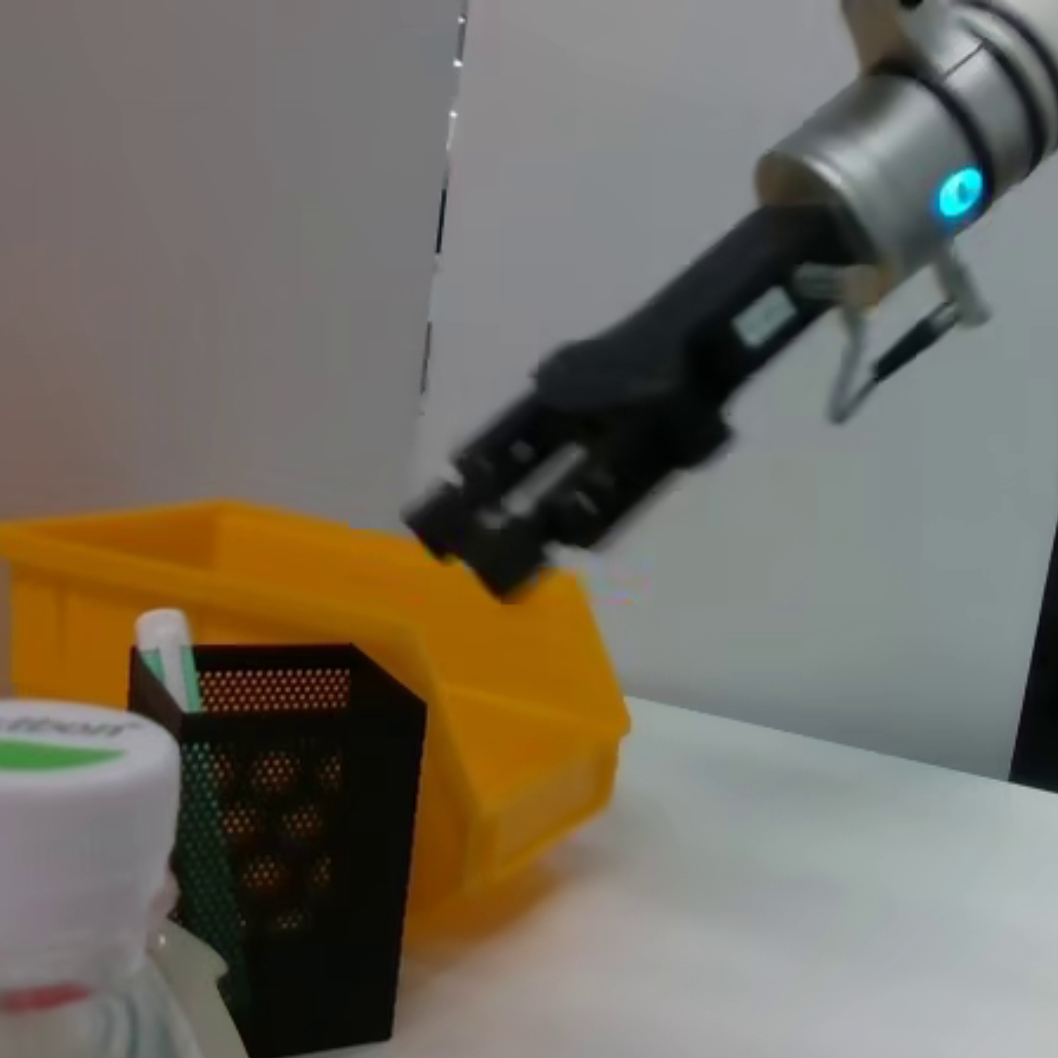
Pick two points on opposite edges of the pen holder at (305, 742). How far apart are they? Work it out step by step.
Actual span ≈ 12.8 cm
Opposite edges: (276, 648), (285, 1057)
Span in pixels = √((285 - 276)² + (1057 - 648)²) = 409 px
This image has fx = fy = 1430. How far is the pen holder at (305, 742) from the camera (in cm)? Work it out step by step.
Distance = focal length × actual span / span in pixels = 1430 × 12.8 / 409 = 44.8 cm
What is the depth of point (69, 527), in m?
0.568
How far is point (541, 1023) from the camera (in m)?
0.475
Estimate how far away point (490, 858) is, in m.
0.503
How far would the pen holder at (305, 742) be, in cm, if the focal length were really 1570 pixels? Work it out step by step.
Distance = focal length × actual span / span in pixels = 1570 × 12.8 / 409 = 49.1 cm
